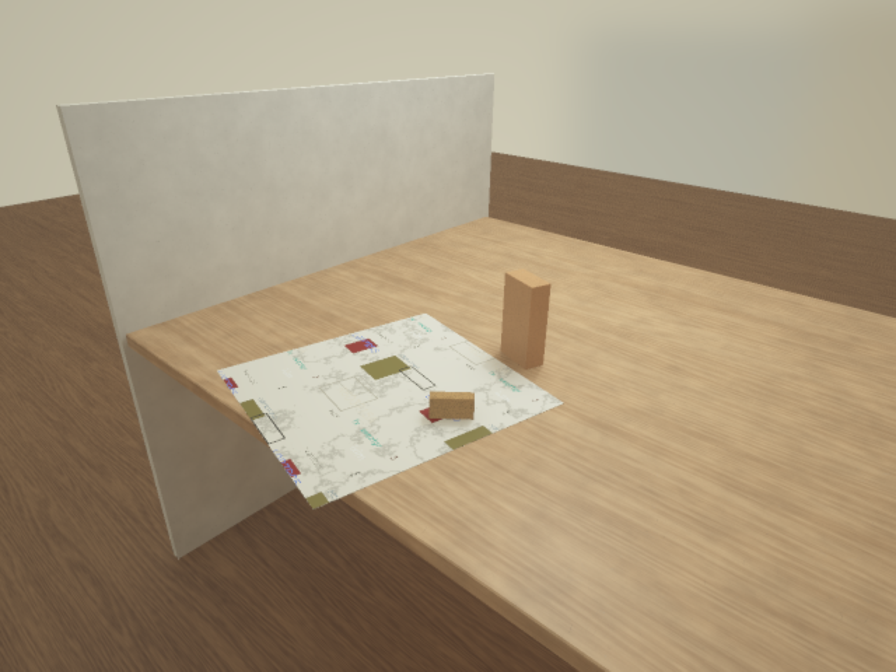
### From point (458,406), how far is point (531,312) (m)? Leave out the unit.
0.220

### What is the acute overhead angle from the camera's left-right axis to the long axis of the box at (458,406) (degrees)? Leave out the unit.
2

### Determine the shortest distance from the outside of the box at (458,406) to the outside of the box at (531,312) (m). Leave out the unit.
0.168

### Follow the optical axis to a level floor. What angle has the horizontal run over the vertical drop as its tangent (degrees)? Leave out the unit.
63

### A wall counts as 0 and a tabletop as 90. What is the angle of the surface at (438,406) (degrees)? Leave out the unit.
1

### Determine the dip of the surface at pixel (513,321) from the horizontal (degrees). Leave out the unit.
90

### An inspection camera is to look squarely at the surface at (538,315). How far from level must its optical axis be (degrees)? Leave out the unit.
0

